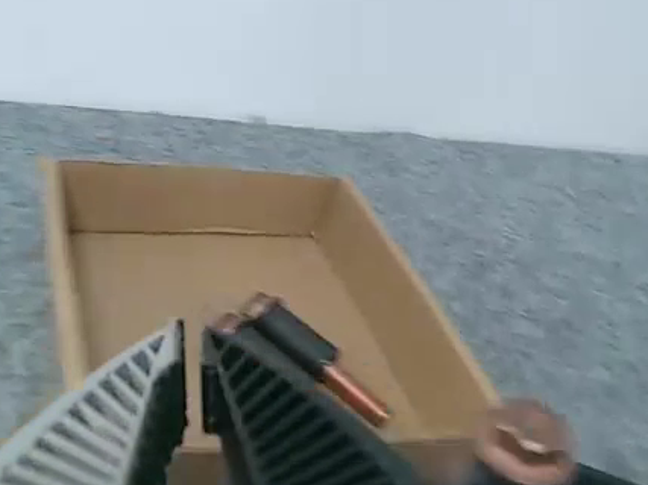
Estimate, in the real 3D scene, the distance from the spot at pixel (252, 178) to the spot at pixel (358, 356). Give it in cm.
11.9 cm
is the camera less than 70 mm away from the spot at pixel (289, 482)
No
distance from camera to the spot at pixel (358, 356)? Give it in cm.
34.9 cm
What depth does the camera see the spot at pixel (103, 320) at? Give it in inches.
12.6 in
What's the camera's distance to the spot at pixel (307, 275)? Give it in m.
0.396 m
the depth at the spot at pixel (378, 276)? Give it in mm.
369 mm
